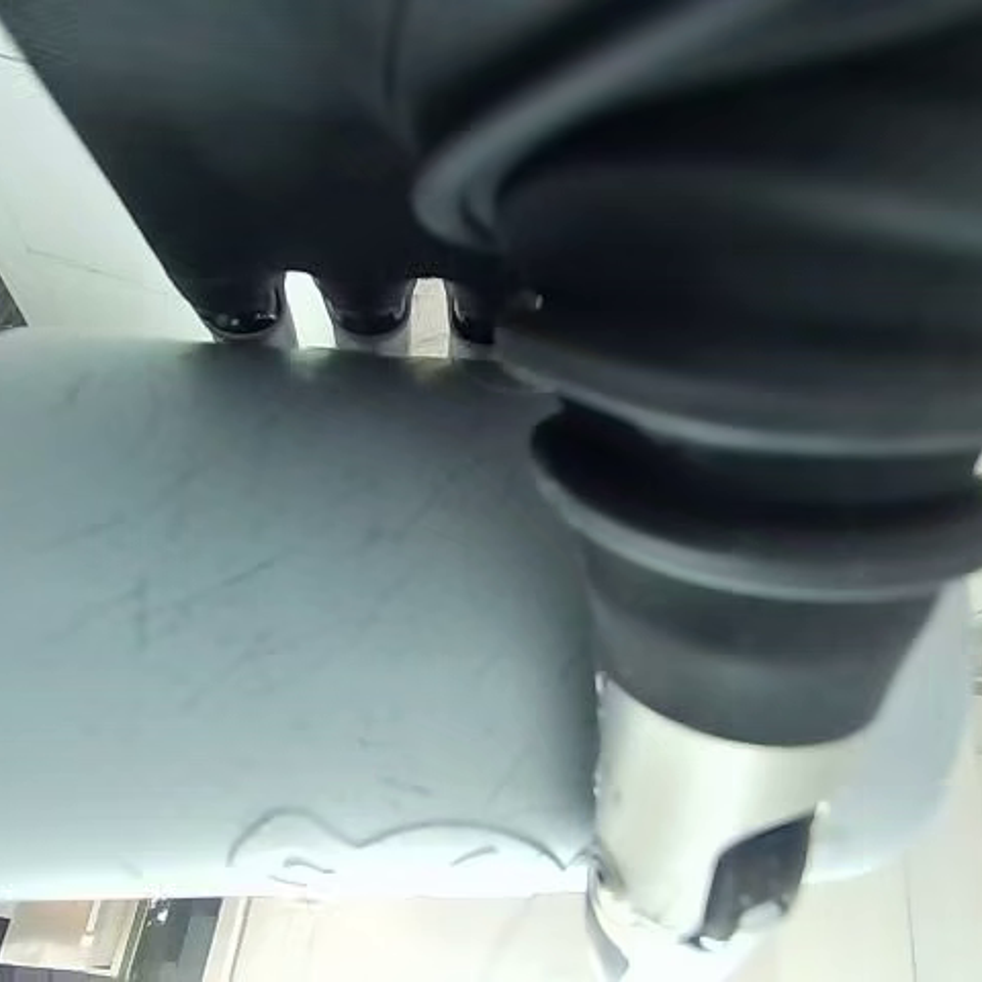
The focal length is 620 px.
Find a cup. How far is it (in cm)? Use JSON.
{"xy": [226, 614], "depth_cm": 7.5}
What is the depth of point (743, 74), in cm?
3.9
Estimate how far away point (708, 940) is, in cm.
7.3
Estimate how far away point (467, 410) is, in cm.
8.9
